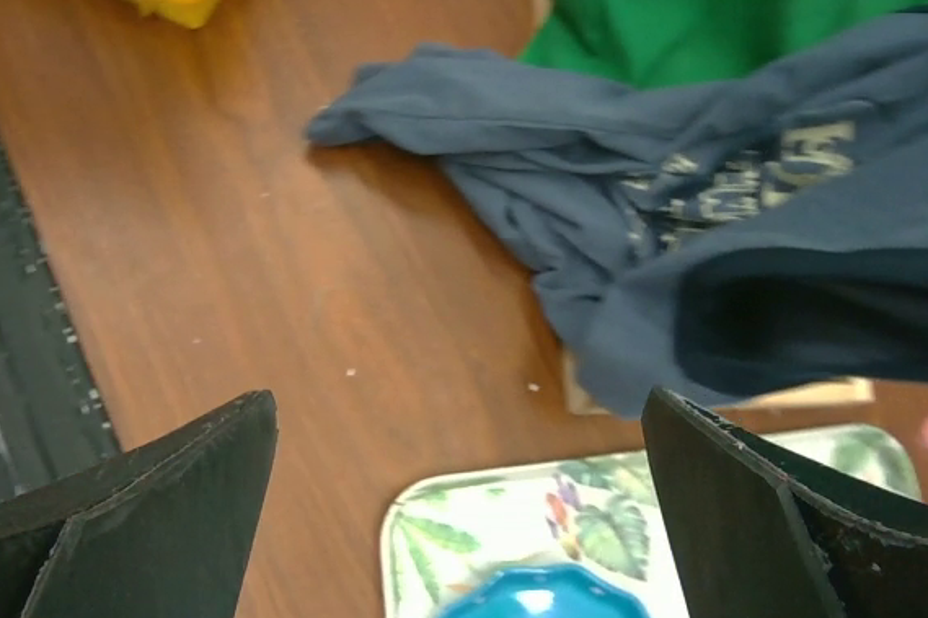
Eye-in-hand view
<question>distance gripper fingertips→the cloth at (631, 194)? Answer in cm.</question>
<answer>34</answer>
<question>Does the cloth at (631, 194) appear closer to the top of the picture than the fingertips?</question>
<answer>yes</answer>
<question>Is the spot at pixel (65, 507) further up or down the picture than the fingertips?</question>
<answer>down</answer>
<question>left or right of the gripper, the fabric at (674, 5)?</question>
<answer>right</answer>
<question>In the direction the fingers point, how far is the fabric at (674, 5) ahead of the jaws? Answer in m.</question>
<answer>0.38</answer>
